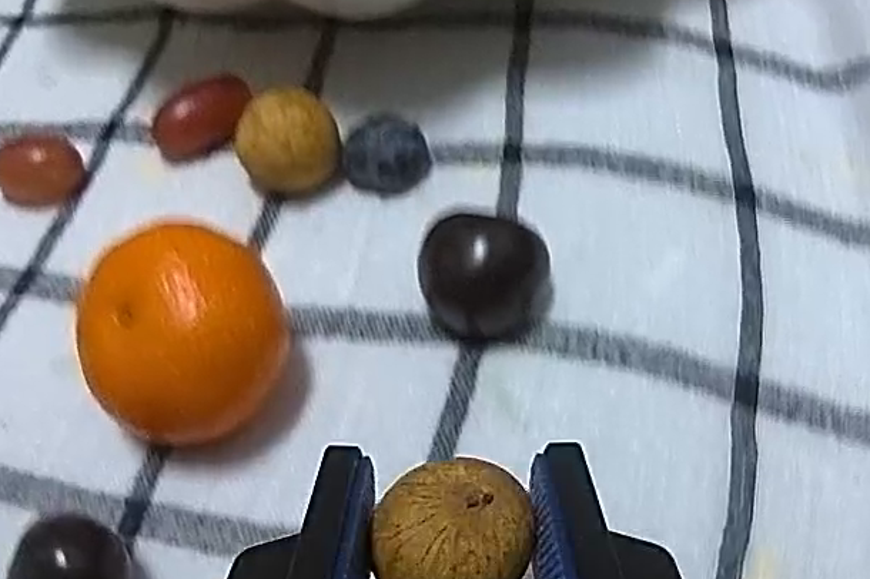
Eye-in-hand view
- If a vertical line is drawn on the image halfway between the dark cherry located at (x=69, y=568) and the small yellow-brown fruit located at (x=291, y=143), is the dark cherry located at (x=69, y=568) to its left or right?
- Left.
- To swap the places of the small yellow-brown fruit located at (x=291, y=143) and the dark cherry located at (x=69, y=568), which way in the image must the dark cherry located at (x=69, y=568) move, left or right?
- Right.
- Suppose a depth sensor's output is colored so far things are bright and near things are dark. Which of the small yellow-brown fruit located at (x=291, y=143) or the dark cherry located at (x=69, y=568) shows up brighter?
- The small yellow-brown fruit.
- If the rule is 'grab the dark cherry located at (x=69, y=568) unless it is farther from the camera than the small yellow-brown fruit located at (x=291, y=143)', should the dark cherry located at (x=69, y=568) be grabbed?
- Yes.
